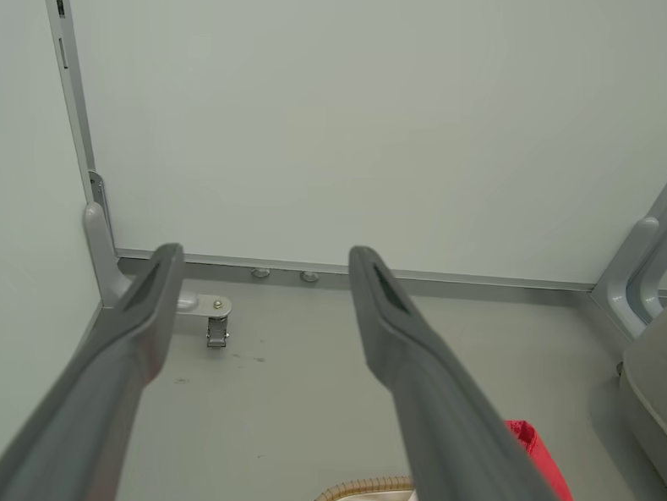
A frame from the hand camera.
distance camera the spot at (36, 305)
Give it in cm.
41.0 cm.
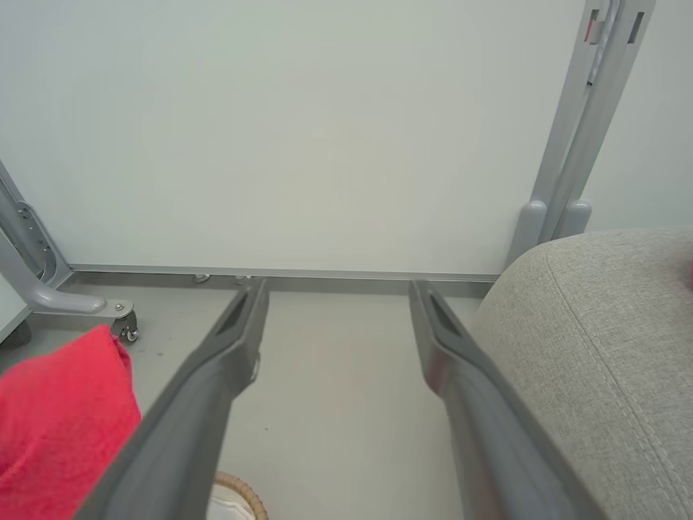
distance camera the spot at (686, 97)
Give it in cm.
48.4 cm.
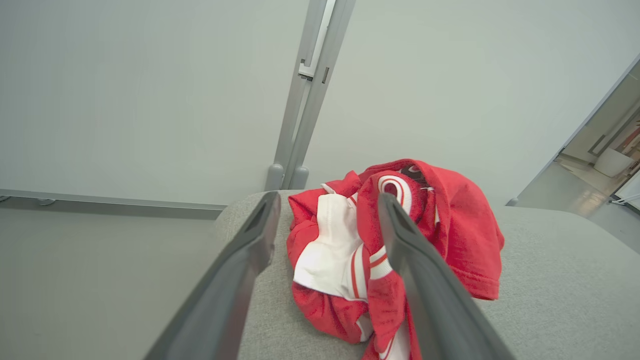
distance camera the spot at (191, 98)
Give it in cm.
51.1 cm.
